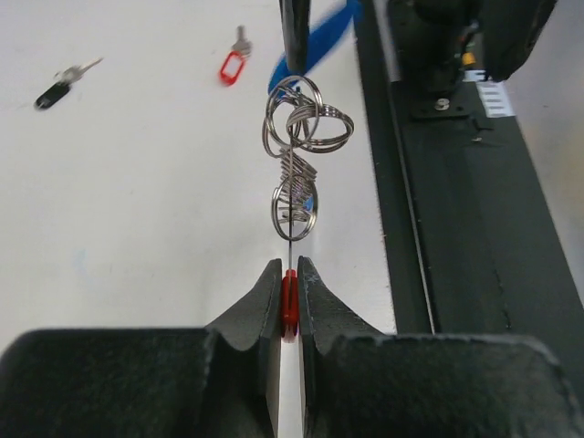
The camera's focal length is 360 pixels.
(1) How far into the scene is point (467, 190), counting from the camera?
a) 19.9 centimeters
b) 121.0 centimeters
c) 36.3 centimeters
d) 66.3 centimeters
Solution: c) 36.3 centimeters
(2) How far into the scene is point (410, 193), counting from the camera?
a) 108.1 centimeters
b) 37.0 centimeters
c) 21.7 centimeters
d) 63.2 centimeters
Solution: b) 37.0 centimeters
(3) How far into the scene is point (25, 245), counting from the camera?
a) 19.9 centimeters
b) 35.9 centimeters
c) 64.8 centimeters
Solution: b) 35.9 centimeters
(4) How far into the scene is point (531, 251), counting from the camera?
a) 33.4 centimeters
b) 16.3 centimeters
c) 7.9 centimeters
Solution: a) 33.4 centimeters
